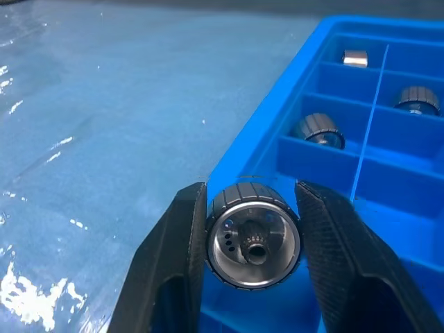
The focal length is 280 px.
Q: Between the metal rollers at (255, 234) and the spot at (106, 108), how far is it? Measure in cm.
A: 27.8 cm
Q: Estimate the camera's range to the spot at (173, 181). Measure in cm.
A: 22.1 cm
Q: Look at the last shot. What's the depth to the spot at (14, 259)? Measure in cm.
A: 18.4 cm
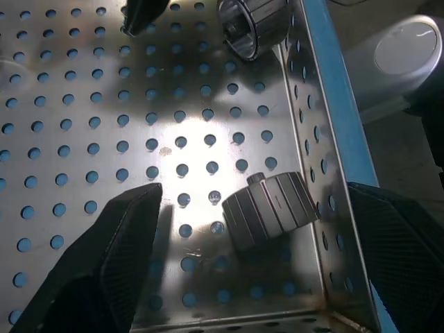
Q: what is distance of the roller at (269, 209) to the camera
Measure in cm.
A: 11.0 cm
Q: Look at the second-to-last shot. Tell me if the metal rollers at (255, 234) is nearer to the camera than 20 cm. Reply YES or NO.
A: YES
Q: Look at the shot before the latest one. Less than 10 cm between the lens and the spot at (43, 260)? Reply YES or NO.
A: NO
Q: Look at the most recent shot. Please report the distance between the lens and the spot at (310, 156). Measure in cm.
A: 12.1 cm
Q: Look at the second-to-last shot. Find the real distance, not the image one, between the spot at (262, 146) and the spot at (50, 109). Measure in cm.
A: 28.9 cm
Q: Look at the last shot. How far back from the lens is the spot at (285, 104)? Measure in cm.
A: 15.2 cm
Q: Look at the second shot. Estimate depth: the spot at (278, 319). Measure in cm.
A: 11.7 cm
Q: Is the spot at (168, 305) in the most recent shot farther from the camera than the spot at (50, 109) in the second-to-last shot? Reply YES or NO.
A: NO
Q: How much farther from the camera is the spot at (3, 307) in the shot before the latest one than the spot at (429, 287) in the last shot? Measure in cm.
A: 9.9 cm
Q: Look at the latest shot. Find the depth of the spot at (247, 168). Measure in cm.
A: 14.1 cm
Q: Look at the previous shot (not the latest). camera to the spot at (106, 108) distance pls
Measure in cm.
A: 30.9 cm
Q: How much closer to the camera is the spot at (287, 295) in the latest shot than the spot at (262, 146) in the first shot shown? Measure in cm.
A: 2.5 cm
